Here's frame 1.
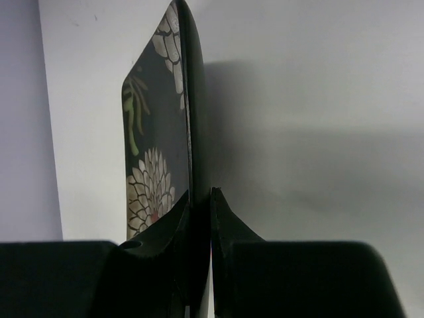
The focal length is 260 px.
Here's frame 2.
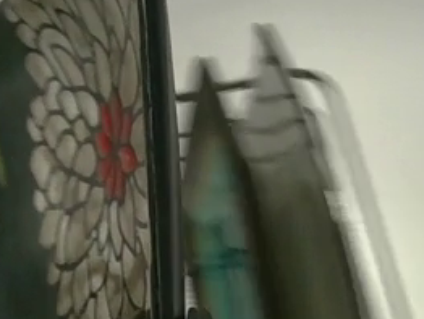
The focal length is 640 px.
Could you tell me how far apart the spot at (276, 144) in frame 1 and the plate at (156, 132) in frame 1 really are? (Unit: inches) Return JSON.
{"result_in": 3.5}

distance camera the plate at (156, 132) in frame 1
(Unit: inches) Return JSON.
{"result_in": 7.8}

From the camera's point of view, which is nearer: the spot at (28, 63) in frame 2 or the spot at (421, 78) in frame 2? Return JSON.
{"result": "spot at (28, 63) in frame 2"}

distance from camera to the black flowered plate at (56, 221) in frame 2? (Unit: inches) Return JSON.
{"result_in": 7.9}

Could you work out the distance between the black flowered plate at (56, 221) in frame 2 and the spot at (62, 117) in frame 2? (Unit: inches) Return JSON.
{"result_in": 1.3}

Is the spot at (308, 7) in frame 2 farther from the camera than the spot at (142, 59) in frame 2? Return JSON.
{"result": true}

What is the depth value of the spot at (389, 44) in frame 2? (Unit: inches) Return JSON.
{"result_in": 22.1}

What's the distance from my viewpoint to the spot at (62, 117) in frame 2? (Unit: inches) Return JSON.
{"result_in": 7.7}

